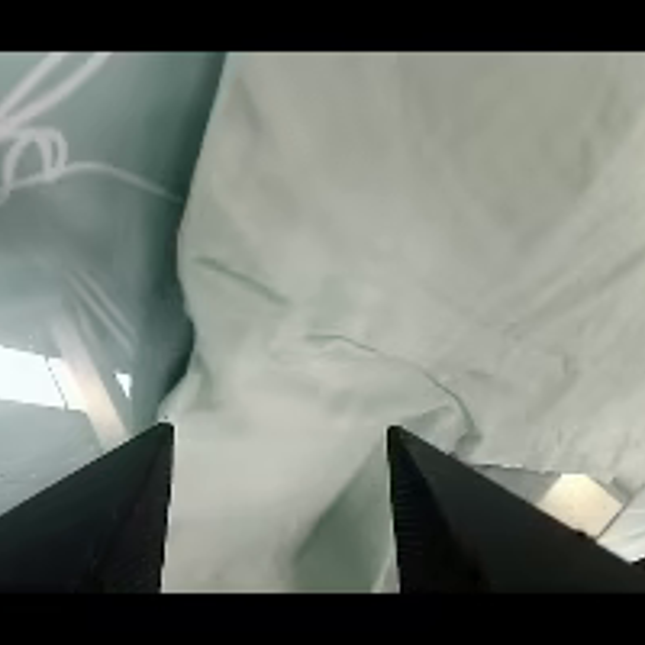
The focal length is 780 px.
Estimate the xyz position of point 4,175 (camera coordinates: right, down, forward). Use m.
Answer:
(-0.062, -0.029, 0.149)

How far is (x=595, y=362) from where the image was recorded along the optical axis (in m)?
0.471

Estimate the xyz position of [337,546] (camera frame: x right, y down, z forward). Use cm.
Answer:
(0.7, 10.8, 37.3)

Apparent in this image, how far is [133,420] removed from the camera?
0.219 metres

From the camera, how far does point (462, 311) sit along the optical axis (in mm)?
316

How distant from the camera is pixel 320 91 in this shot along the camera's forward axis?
0.193 m

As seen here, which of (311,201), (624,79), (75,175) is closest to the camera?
(75,175)

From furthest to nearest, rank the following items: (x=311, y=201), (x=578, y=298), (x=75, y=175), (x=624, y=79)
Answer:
(x=578, y=298)
(x=624, y=79)
(x=311, y=201)
(x=75, y=175)

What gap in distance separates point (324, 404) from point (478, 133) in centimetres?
10.9

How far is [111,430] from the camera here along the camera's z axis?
215 mm

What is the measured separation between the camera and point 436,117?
231mm

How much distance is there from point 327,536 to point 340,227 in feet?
0.606

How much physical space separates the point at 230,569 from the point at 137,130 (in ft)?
0.691

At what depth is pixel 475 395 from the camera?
379mm

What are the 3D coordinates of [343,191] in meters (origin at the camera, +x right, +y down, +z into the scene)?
(0.006, -0.037, 0.221)

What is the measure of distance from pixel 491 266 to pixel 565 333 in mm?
121

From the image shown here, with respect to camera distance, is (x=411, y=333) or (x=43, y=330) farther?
(x=411, y=333)

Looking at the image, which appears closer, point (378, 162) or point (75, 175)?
point (75, 175)

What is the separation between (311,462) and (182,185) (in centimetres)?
15.8

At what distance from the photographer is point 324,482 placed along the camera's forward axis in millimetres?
326

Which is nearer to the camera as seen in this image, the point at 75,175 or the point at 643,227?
the point at 75,175

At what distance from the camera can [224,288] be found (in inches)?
8.29

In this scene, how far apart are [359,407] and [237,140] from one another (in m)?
0.150
